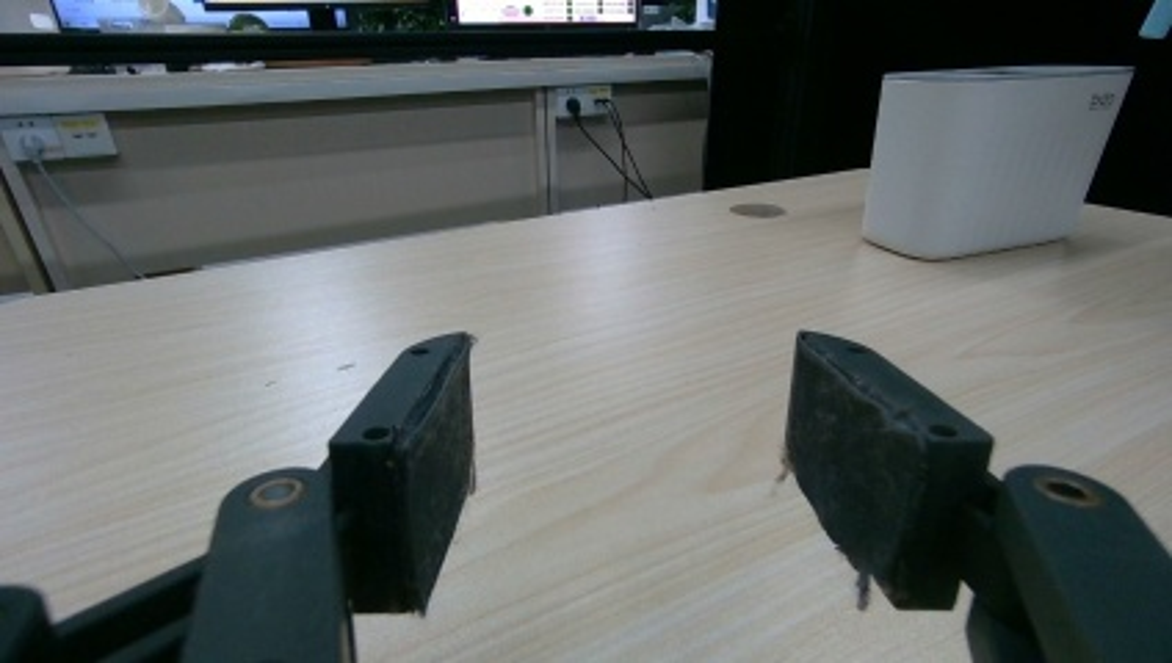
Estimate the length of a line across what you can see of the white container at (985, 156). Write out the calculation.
True size ≈ 14.8 cm
Edges: (872, 162), (1098, 162)
Size in pixels = 1098 - 872 = 226 px
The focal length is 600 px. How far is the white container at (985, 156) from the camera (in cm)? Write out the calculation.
Distance from the camera = focal length × true size / size in pixels = 600 × 14.8 / 226 = 39.3 cm
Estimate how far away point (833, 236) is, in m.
0.449
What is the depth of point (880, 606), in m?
0.155
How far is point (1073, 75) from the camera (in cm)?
35.4
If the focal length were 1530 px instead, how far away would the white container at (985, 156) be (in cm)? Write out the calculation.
Distance from the camera = focal length × true size / size in pixels = 1530 × 14.8 / 226 = 100.2 cm
